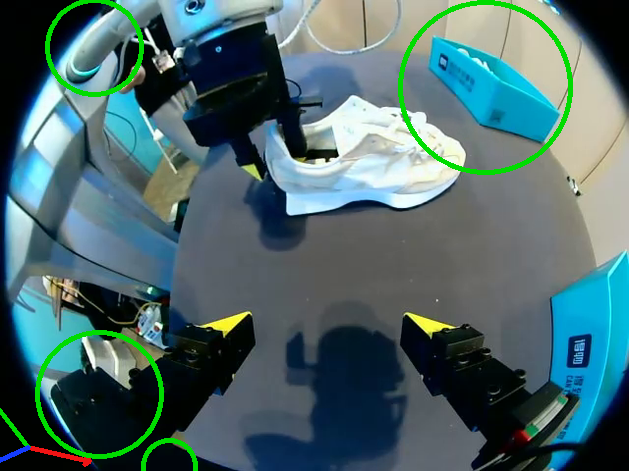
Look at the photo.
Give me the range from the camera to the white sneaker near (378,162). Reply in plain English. The distance from the camera to the white sneaker near (378,162) is 0.212 m.
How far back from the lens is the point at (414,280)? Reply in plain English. Looking through the camera, the point at (414,280) is about 0.237 m away.
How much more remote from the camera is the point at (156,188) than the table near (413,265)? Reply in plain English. The depth of the point at (156,188) exceeds that of the table near (413,265) by 1.273 m.
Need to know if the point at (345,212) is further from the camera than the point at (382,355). Yes
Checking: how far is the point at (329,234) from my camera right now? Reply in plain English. The point at (329,234) sits 0.272 m from the camera.
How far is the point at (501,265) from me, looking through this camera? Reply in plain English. From where the picture was taken, the point at (501,265) is about 0.225 m away.
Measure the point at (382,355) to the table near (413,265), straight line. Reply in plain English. Taking depth into account, the point at (382,355) and the table near (413,265) are 0.118 m apart.
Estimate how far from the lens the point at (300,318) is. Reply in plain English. The scene depth at the point at (300,318) is 0.236 m.
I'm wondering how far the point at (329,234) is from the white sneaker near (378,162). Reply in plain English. Straight-line distance, the white sneaker near (378,162) to the point at (329,234): 0.113 m.
